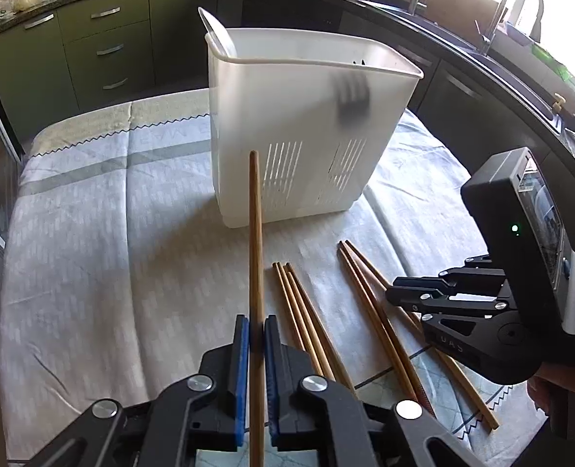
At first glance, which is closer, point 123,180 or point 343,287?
point 343,287

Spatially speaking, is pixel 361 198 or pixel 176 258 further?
pixel 361 198

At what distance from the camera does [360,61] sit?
8.41 inches

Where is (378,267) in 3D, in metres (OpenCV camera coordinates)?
(0.084, 0.030, 0.269)

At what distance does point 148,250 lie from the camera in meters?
0.236

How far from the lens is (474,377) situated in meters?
0.219

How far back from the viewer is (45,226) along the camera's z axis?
0.744 ft

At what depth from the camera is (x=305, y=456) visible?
0.546ft

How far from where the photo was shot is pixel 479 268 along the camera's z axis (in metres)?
0.212

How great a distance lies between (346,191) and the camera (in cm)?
27.0

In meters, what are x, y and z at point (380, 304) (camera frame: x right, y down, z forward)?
(0.081, 0.060, 0.247)

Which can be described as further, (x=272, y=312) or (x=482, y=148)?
(x=482, y=148)

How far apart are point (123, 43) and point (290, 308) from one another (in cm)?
163.1

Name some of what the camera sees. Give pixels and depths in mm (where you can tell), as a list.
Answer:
- white spoon (216, 36)
- fork (352, 99): 178 mm
- clothed table (100, 234): 235 mm
- white plastic holder (297, 136): 193 mm

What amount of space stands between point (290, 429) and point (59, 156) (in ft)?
1.254

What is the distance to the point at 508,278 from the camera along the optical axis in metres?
0.118

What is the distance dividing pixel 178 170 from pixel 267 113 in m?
0.161
